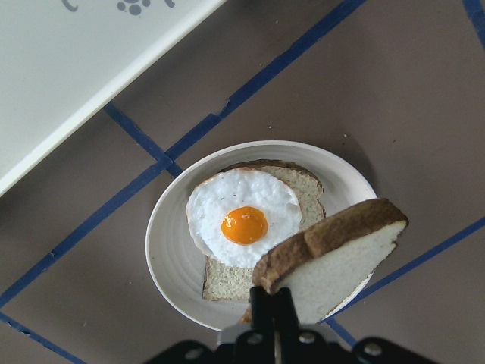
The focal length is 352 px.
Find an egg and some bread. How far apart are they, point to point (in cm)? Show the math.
Egg: at (242, 220), depth ≈ 27.3 cm
Bread: at (334, 262), depth ≈ 16.9 cm
Offset across the image ≈ 4.5 cm
Depth offset = 27.3 - 16.9 = 10.4 cm
Straight-line distance = √(offset across the image² + depth offset²) = √(4.5² + 10.4²) = 11.3 cm
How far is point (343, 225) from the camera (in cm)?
16.6
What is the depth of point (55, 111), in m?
0.257
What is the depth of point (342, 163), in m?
0.260
